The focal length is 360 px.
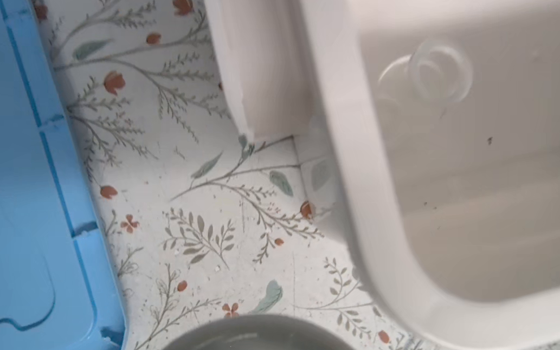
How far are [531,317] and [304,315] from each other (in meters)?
0.18

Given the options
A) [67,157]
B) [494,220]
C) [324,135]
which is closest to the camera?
[324,135]

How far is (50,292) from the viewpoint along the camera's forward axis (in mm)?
234

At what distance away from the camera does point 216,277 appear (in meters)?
0.25

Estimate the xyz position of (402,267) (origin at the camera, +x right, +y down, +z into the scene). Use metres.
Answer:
(0.031, 0.023, 0.093)

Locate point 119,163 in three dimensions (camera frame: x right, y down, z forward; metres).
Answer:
(-0.116, -0.007, 0.258)

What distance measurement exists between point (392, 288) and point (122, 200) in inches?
8.46

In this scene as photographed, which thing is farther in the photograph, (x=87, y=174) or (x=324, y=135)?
(x=87, y=174)

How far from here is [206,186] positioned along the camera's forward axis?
10.35 inches

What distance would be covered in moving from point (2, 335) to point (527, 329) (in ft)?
0.95

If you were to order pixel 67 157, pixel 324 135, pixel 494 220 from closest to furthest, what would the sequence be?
pixel 324 135
pixel 67 157
pixel 494 220

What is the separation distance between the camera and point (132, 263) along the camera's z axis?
0.814 feet

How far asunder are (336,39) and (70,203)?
0.22 meters

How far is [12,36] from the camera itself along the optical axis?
0.845 feet

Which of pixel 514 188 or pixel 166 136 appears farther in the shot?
pixel 514 188

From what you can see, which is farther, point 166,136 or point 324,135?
point 166,136

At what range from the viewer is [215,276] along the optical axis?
0.832 ft

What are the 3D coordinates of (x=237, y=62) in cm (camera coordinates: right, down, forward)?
(-1.3, -3.1, 11.2)

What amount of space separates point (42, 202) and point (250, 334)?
0.736 ft

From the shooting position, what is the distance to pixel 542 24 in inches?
12.18

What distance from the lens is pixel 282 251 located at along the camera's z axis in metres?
0.26

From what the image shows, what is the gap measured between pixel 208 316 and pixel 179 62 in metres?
0.17

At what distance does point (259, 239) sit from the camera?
0.26 metres
